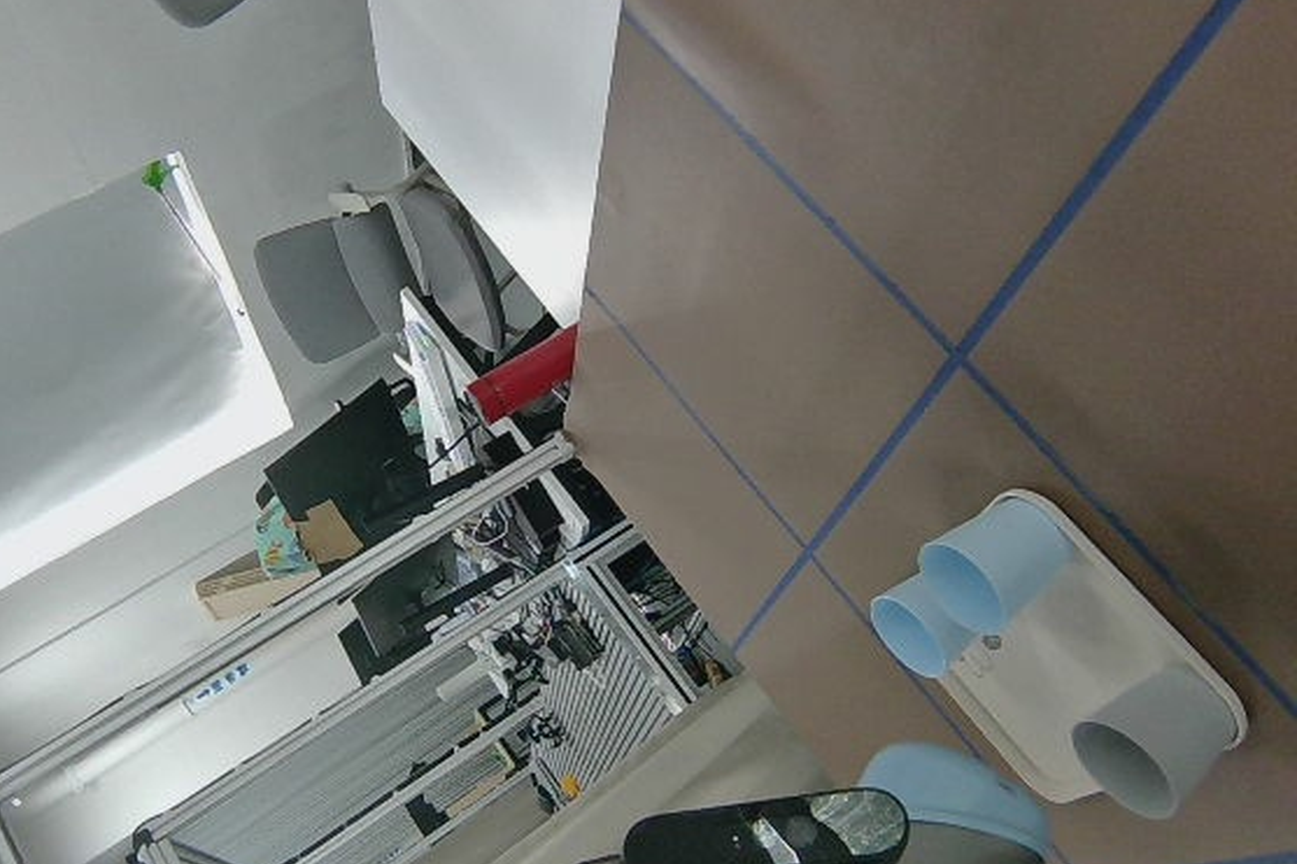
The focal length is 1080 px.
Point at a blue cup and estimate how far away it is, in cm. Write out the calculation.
Position in the image: (1000, 560)
Opposite edges: (944, 608), (1043, 510)
Size in pixels = √((1043 - 944)² + (608 - 510)²) = 139 px
Physical size ≈ 9.8 cm
Depth = focal length · physical size / size in pixels = 1080 · 9.8 / 139 = 76.1 cm
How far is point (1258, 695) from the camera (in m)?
0.68
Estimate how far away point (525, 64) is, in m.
1.31
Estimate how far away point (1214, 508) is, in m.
0.64
